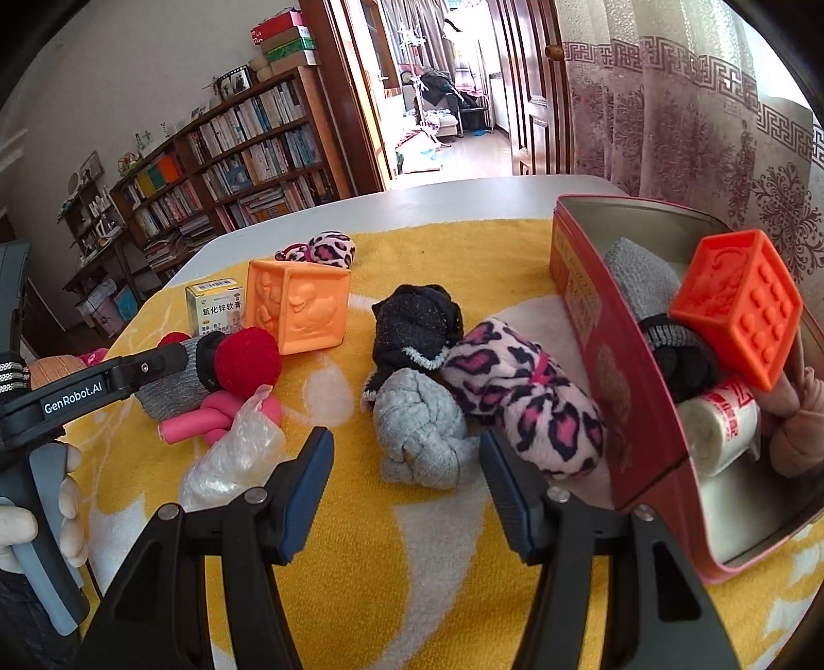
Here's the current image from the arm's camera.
### Would the red tin at column 593, row 319 appear on the left or right if this photo were shown mirrored?
(A) left
(B) right
A

### Suppose a half-photo thumbnail must exclude the part of the crumpled plastic bag at column 232, row 459. Which half, right or left, should it show?
(A) left
(B) right
B

